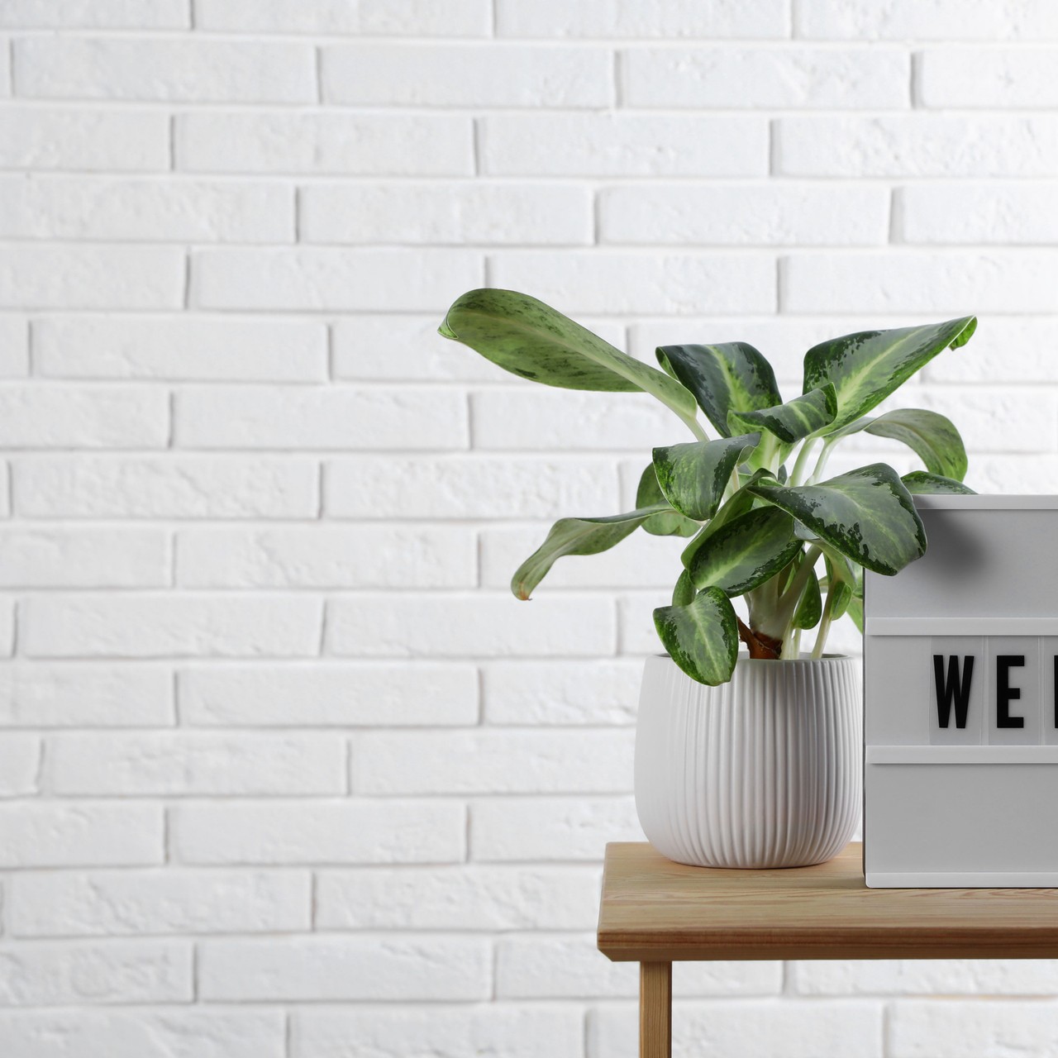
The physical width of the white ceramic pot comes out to 13.5 centimeters.
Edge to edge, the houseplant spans 30.2 centimeters.
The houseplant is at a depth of 117.1 centimeters.
